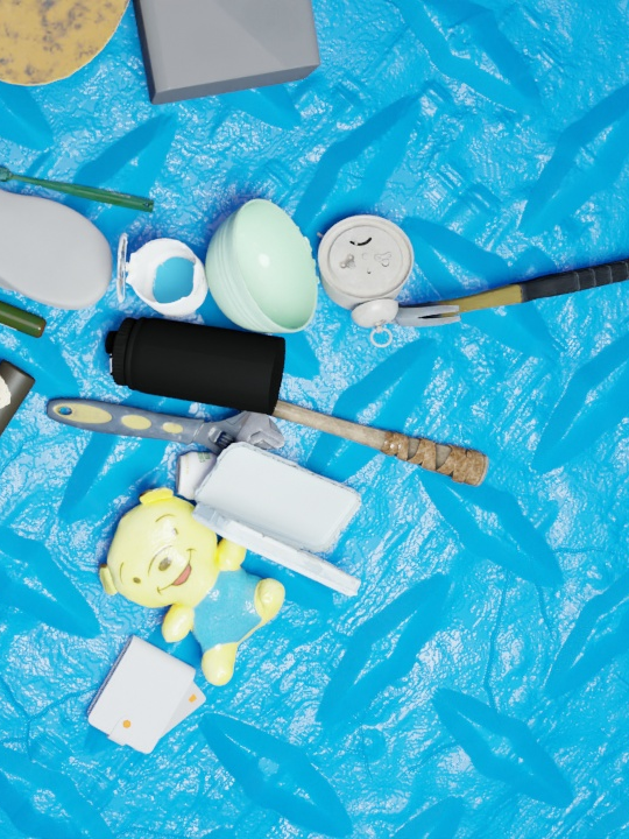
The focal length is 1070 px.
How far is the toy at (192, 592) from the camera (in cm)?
122.4
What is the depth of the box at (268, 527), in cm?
118.9
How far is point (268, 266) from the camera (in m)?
1.14
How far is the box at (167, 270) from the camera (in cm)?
114.8
